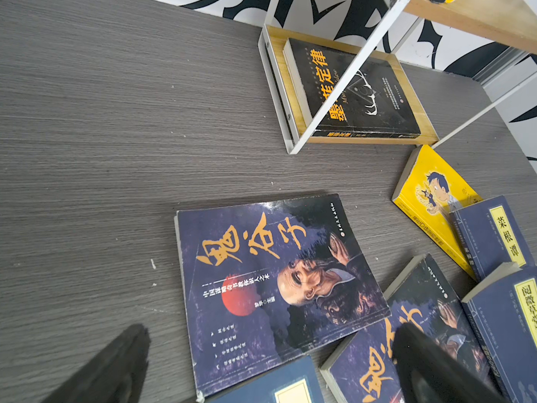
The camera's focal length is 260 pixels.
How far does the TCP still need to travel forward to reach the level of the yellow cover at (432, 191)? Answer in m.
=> Around 0.311 m forward.
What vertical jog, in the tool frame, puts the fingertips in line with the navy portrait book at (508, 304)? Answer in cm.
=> The gripper should go 19.4 cm down.
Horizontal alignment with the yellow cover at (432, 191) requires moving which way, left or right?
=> Right, judging by the image.
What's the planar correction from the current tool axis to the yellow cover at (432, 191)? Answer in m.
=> You'd move 0.270 m to the right and 0.098 m down.
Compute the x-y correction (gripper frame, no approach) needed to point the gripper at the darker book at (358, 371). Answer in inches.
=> The sideways and vertical offset from the gripper's axis to the darker book at (358, 371) is 3.6 in to the right and 7.0 in down.
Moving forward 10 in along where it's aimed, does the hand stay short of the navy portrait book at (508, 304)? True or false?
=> false
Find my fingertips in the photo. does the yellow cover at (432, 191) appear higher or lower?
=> In the photo, the yellow cover at (432, 191) appears higher than the fingertips.
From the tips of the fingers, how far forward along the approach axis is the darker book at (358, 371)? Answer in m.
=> 0.093 m along the approach axis.
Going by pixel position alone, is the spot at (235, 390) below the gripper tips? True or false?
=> True.
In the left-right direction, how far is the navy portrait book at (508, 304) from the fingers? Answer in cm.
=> Something like 32.6 cm to the right.
